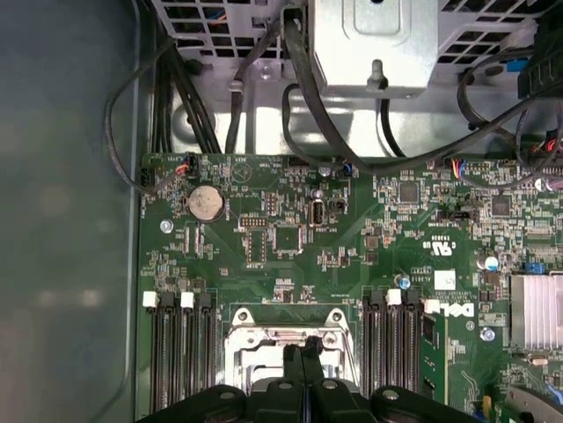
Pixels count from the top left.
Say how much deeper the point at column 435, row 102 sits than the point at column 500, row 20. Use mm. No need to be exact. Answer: 54 millimetres
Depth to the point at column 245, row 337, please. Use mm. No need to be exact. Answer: 203 millimetres
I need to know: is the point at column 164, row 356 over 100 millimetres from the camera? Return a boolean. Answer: true
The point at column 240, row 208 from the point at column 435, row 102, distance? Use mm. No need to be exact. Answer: 148 millimetres
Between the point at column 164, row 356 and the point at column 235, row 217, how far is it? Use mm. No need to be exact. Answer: 92 millimetres
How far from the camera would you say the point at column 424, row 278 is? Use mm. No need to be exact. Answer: 213 millimetres
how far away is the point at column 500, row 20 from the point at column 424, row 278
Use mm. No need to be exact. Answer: 146 millimetres
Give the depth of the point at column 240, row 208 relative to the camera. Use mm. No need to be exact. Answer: 212 millimetres
